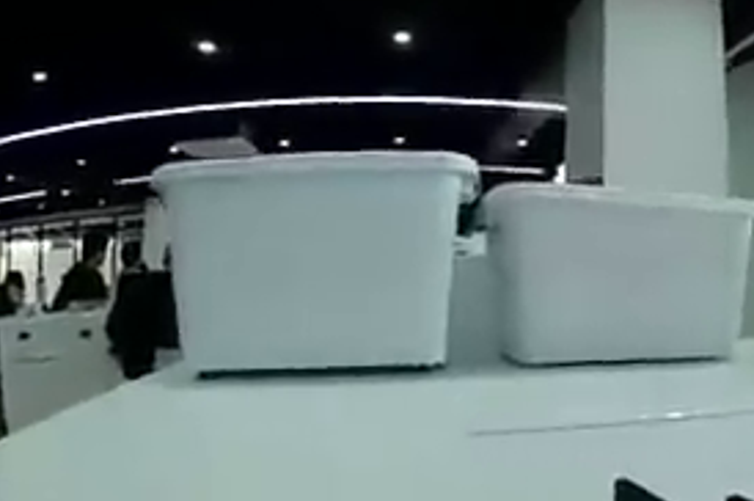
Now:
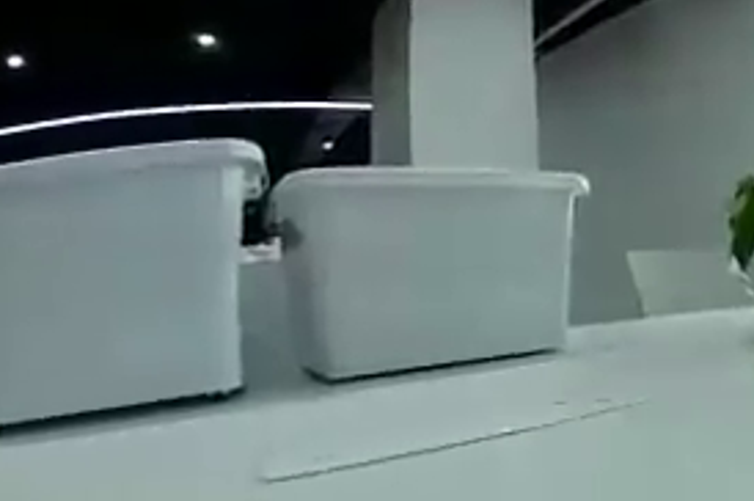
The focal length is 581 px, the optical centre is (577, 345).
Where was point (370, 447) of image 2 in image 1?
[558, 419]
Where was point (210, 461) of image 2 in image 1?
[422, 416]
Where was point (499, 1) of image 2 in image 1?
[689, 15]
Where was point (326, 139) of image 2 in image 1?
[520, 136]
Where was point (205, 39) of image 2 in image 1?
[400, 37]
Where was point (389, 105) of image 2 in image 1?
[582, 108]
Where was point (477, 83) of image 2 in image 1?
[668, 96]
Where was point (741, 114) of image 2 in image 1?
out of view
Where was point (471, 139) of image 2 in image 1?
[662, 149]
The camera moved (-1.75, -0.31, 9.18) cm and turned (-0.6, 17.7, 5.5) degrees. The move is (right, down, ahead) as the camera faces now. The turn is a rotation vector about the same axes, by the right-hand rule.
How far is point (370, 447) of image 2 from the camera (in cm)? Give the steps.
Match in image 1: (558, 419)
Lens distortion: too large to triangulate
Depth by eye ≈ 38.1 cm
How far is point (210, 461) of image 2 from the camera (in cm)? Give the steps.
Match in image 1: (422, 416)
Lens distortion: too large to triangulate
Depth by eye ≈ 34.6 cm
